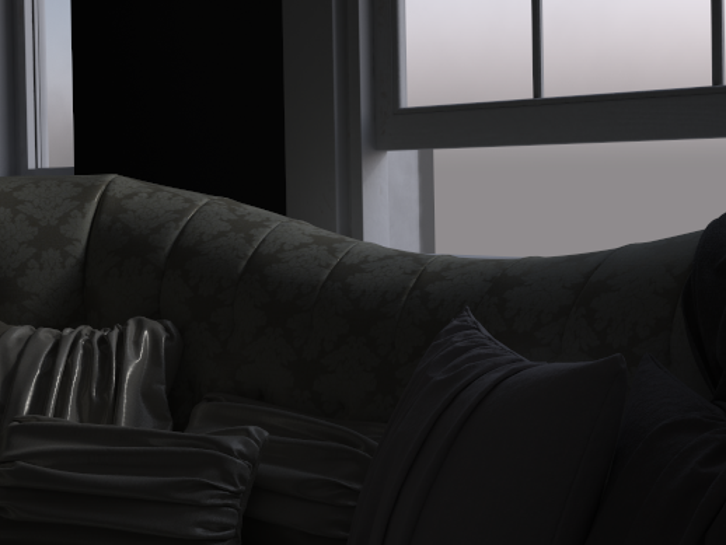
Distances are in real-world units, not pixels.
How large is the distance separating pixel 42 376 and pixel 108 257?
356 millimetres

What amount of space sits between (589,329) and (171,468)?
0.73m

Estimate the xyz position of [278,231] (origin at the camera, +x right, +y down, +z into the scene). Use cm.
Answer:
(-18, -9, 265)

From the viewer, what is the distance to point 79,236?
2749 millimetres

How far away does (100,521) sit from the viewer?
6.77 feet

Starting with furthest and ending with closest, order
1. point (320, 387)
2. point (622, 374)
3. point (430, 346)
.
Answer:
point (320, 387) > point (430, 346) > point (622, 374)

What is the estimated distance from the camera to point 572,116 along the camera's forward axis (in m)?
2.72

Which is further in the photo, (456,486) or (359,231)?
(359,231)

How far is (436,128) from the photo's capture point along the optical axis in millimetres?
2975

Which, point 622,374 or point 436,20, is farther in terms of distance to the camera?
point 436,20

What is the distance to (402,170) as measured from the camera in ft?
11.1

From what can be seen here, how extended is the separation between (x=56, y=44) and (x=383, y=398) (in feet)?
9.51

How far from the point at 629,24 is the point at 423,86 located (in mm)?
569

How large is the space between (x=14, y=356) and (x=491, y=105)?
120 centimetres

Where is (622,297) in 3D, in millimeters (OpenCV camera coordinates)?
(409, 39, 1993)

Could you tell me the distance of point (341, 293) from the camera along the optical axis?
2.43 m

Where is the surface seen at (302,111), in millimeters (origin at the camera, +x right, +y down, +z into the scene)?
(-156, -412, 3155)

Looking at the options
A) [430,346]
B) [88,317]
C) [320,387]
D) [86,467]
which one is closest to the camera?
[430,346]

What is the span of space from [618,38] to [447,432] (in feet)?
4.07

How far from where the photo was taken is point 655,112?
2594 mm

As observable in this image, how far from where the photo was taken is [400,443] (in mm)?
1848

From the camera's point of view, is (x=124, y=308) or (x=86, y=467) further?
(x=124, y=308)

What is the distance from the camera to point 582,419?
1626 mm
